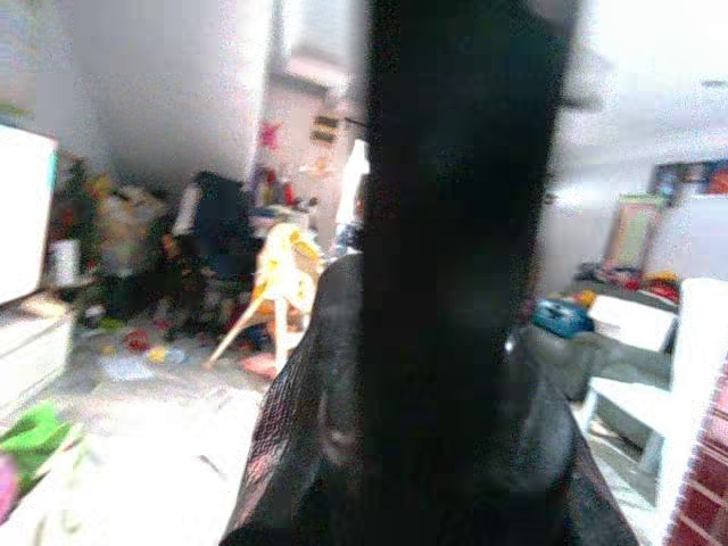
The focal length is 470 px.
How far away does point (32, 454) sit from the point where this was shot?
Approximately 33.6 inches.
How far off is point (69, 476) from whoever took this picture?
Approximately 37.9 inches.
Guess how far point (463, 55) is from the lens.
Approximately 1.9 inches.
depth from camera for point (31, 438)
Approximately 34.4 inches.
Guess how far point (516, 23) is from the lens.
Approximately 1.9 inches.
